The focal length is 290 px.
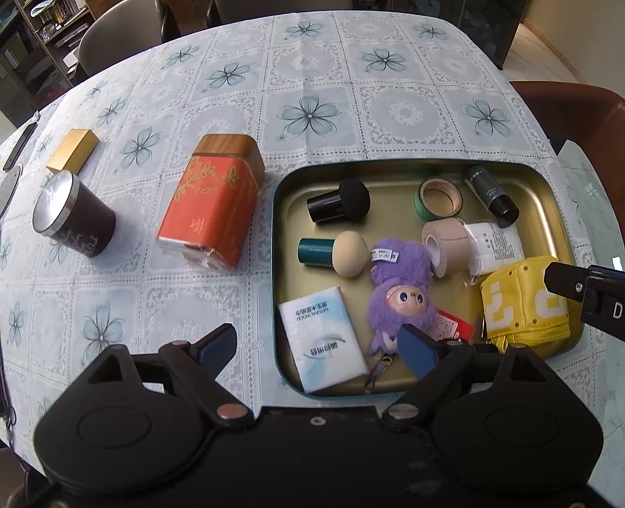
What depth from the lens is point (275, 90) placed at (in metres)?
0.359

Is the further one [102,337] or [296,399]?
[102,337]

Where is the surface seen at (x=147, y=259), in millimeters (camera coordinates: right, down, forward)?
(-191, 1, 283)

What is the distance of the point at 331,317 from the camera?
0.221m

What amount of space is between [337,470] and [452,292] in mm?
237

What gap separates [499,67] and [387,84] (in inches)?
75.56

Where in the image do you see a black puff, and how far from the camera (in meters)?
(354, 195), 0.254 meters

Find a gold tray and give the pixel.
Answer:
(391, 166)

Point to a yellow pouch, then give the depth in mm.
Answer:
(516, 305), 186 mm

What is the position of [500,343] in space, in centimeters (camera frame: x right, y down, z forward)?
(14.7, 6.9, 19.8)

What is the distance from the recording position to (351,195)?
0.834 ft

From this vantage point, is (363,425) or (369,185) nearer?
(363,425)

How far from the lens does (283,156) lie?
0.314 m

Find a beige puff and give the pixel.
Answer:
[352, 254]

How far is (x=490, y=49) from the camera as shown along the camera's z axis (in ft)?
4.429

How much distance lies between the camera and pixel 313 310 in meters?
0.223

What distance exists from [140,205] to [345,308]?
27.7cm

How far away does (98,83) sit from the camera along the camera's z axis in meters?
0.453

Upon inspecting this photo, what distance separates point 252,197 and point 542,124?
2.374 ft

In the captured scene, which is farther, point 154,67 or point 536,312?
point 154,67

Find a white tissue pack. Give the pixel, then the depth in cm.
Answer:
(320, 336), 21.6 cm

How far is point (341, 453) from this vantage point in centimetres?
4.8

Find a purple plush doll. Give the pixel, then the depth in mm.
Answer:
(402,289), 216 mm
